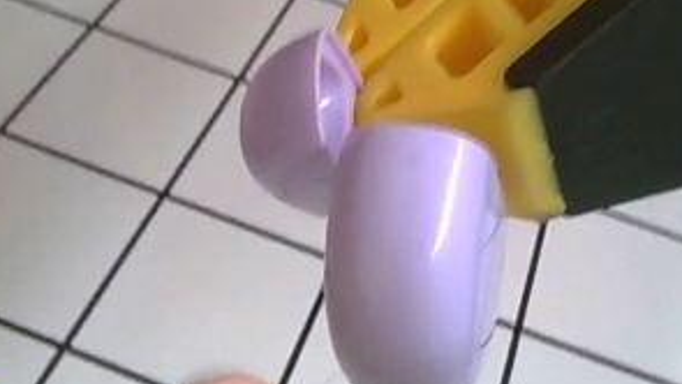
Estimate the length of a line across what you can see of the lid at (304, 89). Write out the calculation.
Actual size ≈ 2.5 cm
Edge pixels: (273, 194), (323, 28)
Size in pixels = √((323 - 273)² + (194 - 28)²) = 173 px
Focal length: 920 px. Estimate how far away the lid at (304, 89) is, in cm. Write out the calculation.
Distance from the camera = focal length × actual size / size in pixels = 920 × 2.5 / 173 = 13.3 cm
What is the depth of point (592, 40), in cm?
12.7
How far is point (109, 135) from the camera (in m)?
0.514
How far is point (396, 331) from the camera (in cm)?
11.1
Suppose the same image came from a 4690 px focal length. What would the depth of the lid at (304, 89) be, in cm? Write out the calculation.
Distance from the camera = focal length × actual size / size in pixels = 4690 × 2.5 / 173 = 67.8 cm
